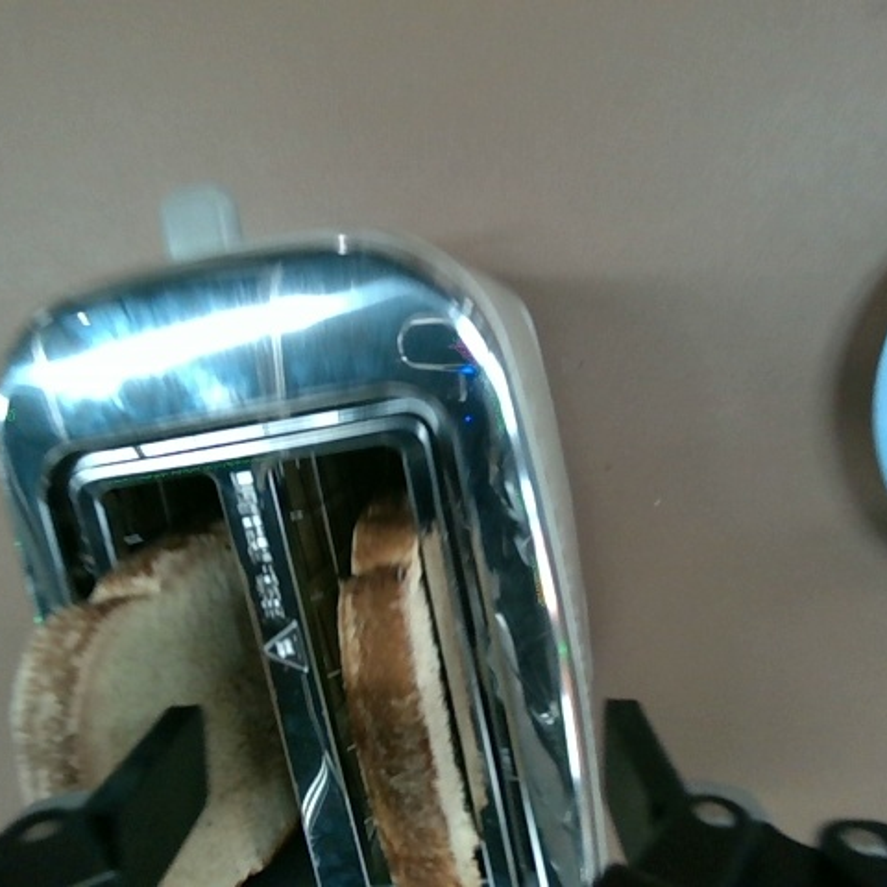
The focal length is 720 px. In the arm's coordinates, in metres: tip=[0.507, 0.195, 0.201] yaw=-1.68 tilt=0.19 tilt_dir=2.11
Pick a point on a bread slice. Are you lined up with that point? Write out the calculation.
Bread slice: pixel (400, 721)
Going straight down, the gripper lands at: (408, 721)
Error right in the image ≈ -0.001 m
Error up in the image ≈ 0.001 m
Image right, in the arm's axes = (cos(yaw), sin(yaw)) = (cos(-1.68), sin(-1.68)) = (-0.109, -0.994)
Image up, in the arm's axes = (-sin(yaw), cos(yaw)) = (0.994, -0.109)
Move = error right × image right + error up × image up = -0.001 × (-0.109, -0.994) + 0.001 × (0.994, -0.109) = (0.001, 0.001) m
Goal = tip + move = (0.507, 0.195) + (0.001, 0.001) = (0.508, 0.196) m
Length of the move = √(0.001² + 0.001²) = 0.001 m
Lined up (within 0.02 m)? 0.001 < 0.02, so yes
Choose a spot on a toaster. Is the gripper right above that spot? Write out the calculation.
Toaster: pixel (244, 392)
Going straight down, the gripper lands at: (408, 721)
Error right in the image ≈ -0.046 m
Error up in the image ≈ 0.073 m
Image right, in the arm's axes = (cos(yaw), sin(yaw)) = (cos(-1.68), sin(-1.68)) = (-0.109, -0.994)
Image up, in the arm's axes = (-sin(yaw), cos(yaw)) = (0.994, -0.109)
Move = error right × image right + error up × image up = -0.046 × (-0.109, -0.994) + 0.073 × (0.994, -0.109) = (0.078, 0.038) m
Goal = tip + move = (0.507, 0.195) + (0.078, 0.038) = (0.585, 0.233) m
Length of the move = √(0.078² + 0.038²) = 0.087 m
Lined up (within 0.02 m)? 0.087 ≥ 0.02, so no
